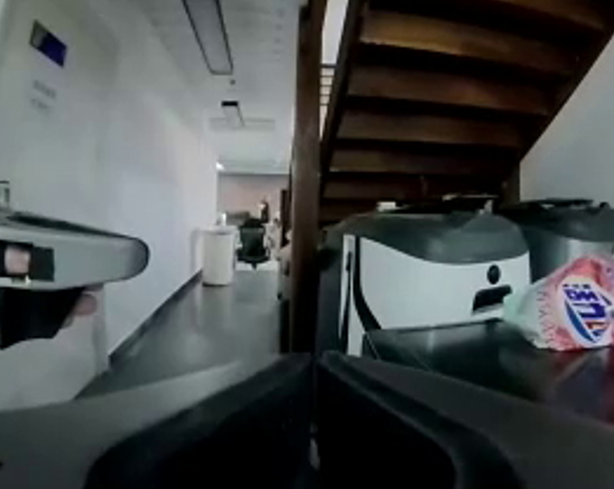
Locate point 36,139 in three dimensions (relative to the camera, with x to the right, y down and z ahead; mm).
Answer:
(-1209, -423, 1305)

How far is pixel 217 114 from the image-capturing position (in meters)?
4.140

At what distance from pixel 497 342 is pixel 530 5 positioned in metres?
1.350

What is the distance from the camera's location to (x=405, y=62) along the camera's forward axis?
148.8cm

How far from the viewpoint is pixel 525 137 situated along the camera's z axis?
1836 mm

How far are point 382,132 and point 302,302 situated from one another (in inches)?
42.09

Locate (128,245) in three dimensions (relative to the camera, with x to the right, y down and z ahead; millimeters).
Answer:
(-112, 3, 210)

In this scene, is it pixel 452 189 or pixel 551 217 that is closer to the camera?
pixel 551 217

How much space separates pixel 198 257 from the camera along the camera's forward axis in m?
5.049

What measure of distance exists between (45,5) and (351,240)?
1.659 m

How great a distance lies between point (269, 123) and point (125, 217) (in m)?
2.744

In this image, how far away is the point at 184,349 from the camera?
262.1 centimetres

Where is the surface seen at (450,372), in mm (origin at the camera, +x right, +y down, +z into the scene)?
(223, 207, 534)

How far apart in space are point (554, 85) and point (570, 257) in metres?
1.053

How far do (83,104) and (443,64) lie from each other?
1918 millimetres

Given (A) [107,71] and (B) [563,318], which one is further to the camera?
(A) [107,71]

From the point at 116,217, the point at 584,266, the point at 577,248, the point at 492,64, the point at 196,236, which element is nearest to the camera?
the point at 584,266

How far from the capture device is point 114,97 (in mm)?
2018

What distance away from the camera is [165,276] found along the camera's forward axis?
3526 millimetres

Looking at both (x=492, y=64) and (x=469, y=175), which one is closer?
(x=492, y=64)

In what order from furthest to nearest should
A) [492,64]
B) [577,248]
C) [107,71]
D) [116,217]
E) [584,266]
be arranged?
[116,217]
[107,71]
[492,64]
[577,248]
[584,266]

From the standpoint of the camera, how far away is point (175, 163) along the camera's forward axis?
11.925 ft

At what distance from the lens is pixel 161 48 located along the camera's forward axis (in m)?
2.699
